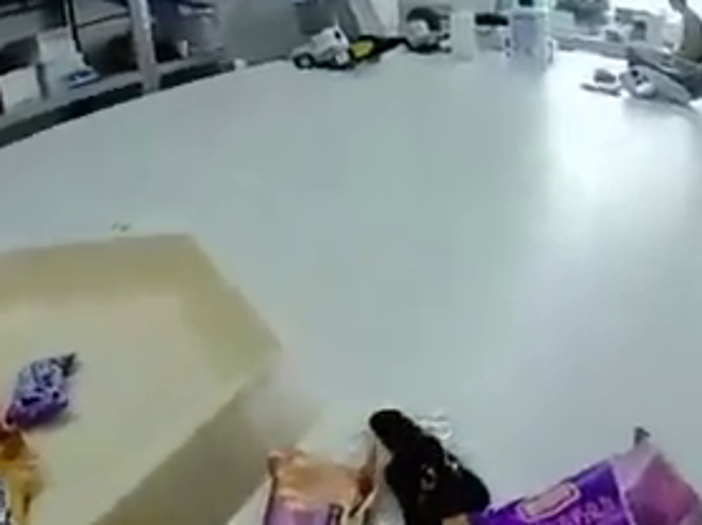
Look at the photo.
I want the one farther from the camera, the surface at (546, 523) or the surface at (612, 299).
The surface at (612, 299)
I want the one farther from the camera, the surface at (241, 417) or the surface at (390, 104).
The surface at (390, 104)
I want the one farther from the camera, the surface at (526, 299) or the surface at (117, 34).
The surface at (117, 34)
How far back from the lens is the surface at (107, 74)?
2135 mm
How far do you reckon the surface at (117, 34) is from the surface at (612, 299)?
2957 mm
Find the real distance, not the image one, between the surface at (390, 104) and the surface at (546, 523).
614 mm
